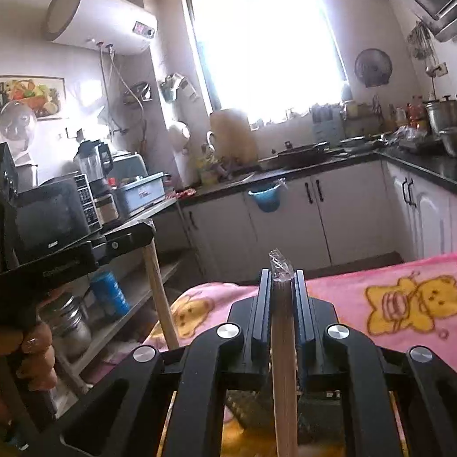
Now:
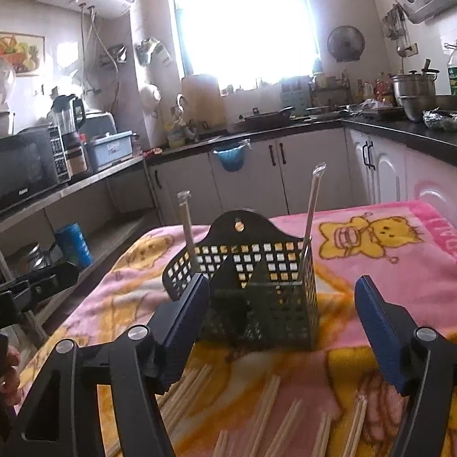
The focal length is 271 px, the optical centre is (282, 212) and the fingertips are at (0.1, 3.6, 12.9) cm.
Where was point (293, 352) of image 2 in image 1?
[342, 447]
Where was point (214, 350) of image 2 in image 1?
[262, 441]
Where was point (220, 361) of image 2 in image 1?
[269, 453]
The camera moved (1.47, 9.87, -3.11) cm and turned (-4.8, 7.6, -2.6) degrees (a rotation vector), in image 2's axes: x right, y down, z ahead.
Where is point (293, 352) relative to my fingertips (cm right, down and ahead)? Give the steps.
Match in image 1: (342, 447)
Lens distortion: too large to triangulate
Depth ≈ 28.8 cm
Right of the camera ≈ 1.3 cm
Down from the camera ≈ 16.5 cm
From the fingertips = (right, down, depth) - fingertips = (1.3, 16.5, 28.8) - (0.1, 3.6, 12.9) = (1.2, 12.9, 15.9) cm
If I closed now, would that point be between the fingertips? no
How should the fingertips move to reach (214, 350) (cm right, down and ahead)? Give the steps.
Match in image 1: (262, 441)
Lens distortion: too large to triangulate
Depth ≈ 31.0 cm
Right of the camera ≈ -8.9 cm
Down from the camera ≈ 17.8 cm
From the fingertips = (right, down, depth) - fingertips = (-8.9, 17.8, 31.0) - (0.1, 3.6, 12.9) = (-9.0, 14.2, 18.1) cm
If I closed now, would that point be between the fingertips? no
